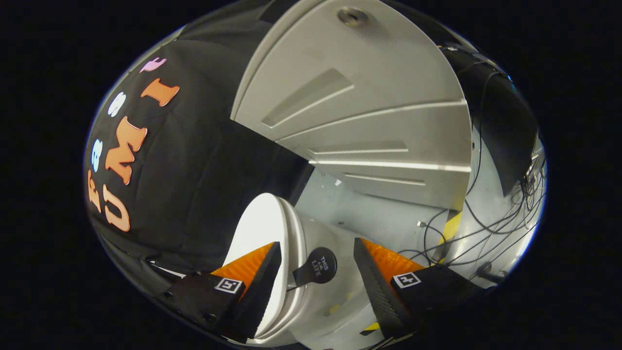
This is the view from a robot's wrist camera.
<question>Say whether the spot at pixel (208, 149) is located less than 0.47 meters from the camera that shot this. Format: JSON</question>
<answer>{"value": false}</answer>
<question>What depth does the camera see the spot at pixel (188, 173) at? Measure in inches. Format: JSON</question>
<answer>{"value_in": 22.6}</answer>
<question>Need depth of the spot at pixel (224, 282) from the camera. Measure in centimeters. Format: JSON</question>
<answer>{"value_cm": 6.4}</answer>
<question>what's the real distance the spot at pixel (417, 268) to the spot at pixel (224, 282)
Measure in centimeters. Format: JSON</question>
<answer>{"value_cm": 12.7}</answer>
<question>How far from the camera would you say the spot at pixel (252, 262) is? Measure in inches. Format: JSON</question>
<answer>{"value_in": 4.0}</answer>
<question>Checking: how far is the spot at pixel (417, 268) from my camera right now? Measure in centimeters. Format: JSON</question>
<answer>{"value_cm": 7.8}</answer>
